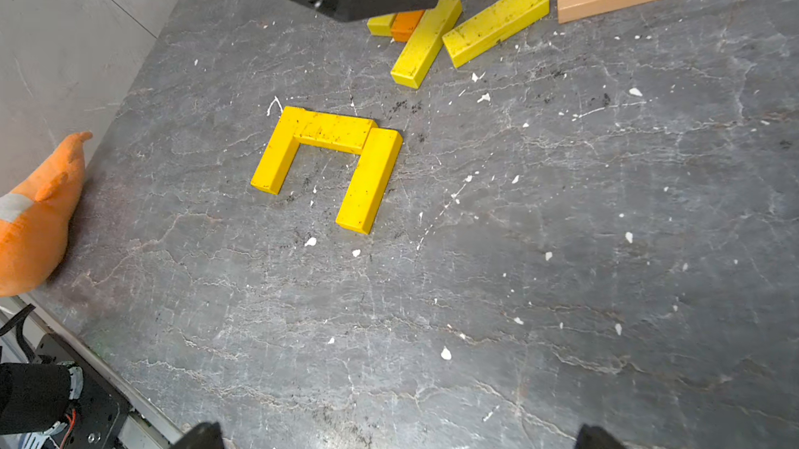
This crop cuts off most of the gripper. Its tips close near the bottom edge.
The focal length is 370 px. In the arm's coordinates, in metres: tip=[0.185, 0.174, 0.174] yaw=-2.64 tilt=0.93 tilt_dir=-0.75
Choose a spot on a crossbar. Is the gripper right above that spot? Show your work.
Crossbar: at (330, 130)
Spot straight below the gripper: (503, 417)
Gap right in the picture ~ -0.140 m
Gap up in the picture ~ 0.234 m
Picture right, in the arm's axes = (cos(yaw), sin(yaw)) = (cos(-2.64), sin(-2.64)) = (-0.877, -0.481)
Picture up, in the arm's axes = (-sin(yaw), cos(yaw)) = (0.481, -0.877)
Move = gap right * picture right + gap up * picture up = -0.140 * (-0.877, -0.481) + 0.234 * (0.481, -0.877) = (0.235, -0.138) m
Goal = tip + move = (0.185, 0.174) + (0.235, -0.138) = (0.420, 0.036) m
Distance to move = sqrt(0.235**2 + (-0.138)**2) = 0.273 m
Lined up (within 0.02 m)? 0.273 >= 0.02, so no
